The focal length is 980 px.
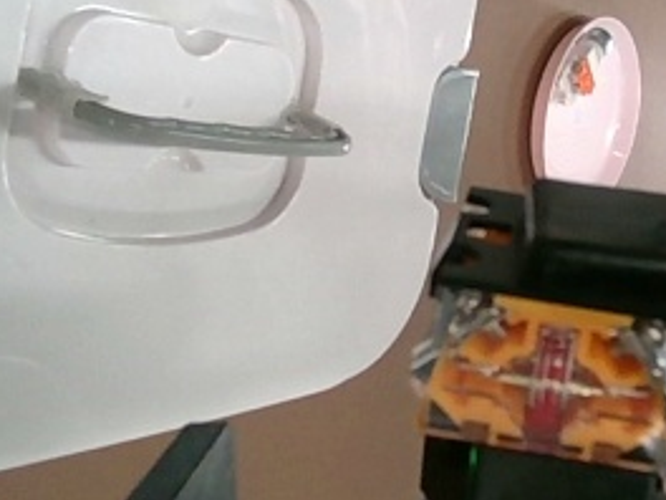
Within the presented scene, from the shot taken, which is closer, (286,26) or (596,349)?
(596,349)

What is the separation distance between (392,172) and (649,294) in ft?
0.908

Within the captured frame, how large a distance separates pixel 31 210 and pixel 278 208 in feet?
0.343

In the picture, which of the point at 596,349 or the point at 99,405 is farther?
the point at 99,405

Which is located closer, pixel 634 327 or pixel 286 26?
pixel 634 327

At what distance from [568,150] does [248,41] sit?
54.7cm

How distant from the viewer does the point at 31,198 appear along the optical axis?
0.308m

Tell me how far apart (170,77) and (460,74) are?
0.536 ft

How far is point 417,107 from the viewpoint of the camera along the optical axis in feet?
1.431

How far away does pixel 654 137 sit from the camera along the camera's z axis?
102.0cm

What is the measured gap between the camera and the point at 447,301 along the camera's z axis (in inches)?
6.74

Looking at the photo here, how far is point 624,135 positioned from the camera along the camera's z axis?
92.8 centimetres

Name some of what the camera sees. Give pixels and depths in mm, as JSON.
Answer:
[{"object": "switch", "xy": [551, 496], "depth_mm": 169}]

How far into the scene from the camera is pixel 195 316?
1.222 feet

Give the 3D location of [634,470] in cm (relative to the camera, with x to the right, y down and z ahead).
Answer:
(5.1, 3.7, 16.4)

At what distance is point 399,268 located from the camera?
0.456 metres

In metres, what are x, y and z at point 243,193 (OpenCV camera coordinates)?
(-0.032, -0.022, 0.374)

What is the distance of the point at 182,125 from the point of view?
32.3 centimetres
